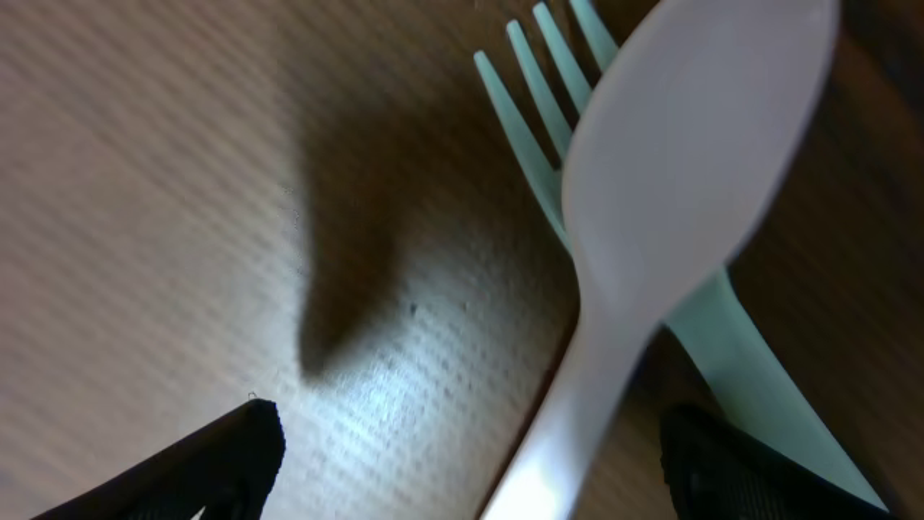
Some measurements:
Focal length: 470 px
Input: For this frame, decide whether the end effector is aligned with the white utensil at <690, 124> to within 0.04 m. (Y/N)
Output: N
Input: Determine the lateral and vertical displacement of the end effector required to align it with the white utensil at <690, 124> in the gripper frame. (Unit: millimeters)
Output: Right by 39 mm, then up by 58 mm
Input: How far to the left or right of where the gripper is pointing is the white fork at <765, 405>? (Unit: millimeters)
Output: Right by 65 mm
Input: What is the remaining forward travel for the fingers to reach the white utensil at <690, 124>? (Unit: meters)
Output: 0.010 m
